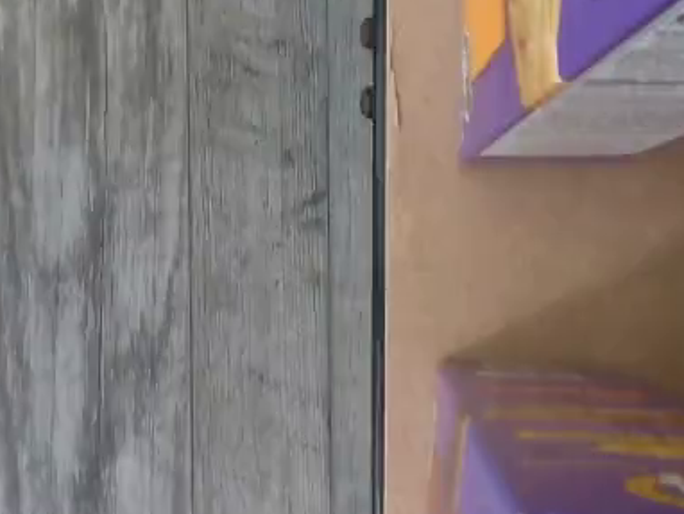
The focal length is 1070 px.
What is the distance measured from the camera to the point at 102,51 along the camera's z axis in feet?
1.206

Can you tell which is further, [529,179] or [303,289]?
[303,289]

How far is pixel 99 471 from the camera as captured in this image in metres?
0.366

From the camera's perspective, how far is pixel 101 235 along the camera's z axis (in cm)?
36.7

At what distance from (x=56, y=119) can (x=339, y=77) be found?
9.5 cm

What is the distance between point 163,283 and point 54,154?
56 millimetres

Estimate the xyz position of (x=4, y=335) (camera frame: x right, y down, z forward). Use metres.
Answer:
(-0.113, 0.026, 0.365)

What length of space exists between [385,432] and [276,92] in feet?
0.425

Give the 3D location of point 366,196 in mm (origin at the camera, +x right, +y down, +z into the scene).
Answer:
(8, -21, 370)

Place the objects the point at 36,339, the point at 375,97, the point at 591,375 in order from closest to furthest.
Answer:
the point at 591,375
the point at 375,97
the point at 36,339

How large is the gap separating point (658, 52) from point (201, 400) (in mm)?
251

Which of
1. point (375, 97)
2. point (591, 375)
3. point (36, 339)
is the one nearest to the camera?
point (591, 375)

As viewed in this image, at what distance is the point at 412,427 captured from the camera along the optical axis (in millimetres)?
300

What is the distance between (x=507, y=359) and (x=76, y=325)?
151mm

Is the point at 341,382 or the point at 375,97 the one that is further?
the point at 341,382

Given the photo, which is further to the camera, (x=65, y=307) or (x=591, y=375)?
(x=65, y=307)

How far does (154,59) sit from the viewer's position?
1.208 ft

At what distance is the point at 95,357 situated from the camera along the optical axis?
36.6cm

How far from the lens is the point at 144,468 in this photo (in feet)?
1.202

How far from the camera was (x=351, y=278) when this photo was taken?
37.0 centimetres

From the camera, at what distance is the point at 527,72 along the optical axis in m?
0.193

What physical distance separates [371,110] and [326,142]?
0.178 ft

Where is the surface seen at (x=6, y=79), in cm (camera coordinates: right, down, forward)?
(-11.1, -5.8, 36.6)
